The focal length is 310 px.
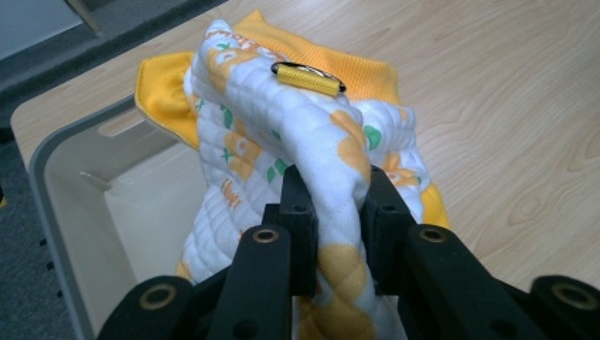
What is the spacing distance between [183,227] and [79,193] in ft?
0.339

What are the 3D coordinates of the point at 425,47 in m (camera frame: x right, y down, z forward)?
(0.167, -0.164, 0.408)

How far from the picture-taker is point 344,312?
0.263 ft

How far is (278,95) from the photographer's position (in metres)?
0.090

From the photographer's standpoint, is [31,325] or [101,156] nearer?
[101,156]

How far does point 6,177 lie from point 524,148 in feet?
4.624

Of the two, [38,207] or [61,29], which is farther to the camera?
[61,29]

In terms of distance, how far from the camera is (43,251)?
0.924 meters

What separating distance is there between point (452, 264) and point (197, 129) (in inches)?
5.37

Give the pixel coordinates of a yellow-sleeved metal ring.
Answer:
(307,77)

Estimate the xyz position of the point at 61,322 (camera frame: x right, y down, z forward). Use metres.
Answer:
(-0.664, 0.423, 0.848)

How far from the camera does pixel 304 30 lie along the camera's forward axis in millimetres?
429

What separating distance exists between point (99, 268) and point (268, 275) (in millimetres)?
271

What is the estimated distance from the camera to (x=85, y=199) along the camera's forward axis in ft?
0.993

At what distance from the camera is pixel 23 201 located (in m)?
0.987

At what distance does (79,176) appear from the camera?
304mm

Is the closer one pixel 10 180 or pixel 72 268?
pixel 72 268

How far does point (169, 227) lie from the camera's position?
1.057ft
